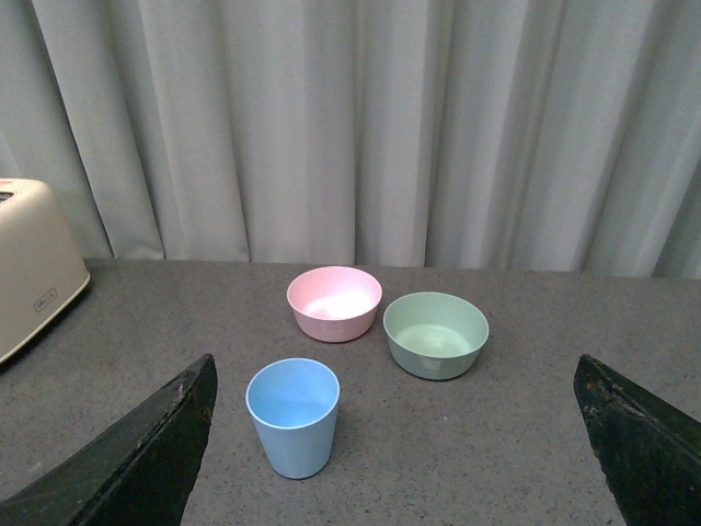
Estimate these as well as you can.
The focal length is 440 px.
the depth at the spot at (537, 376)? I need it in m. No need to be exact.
0.48m

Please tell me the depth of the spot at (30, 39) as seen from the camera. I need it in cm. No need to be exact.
53cm

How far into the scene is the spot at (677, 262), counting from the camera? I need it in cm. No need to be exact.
69cm

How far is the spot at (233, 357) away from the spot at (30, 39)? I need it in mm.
464mm

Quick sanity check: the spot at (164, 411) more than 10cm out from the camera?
No

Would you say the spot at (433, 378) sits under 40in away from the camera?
Yes

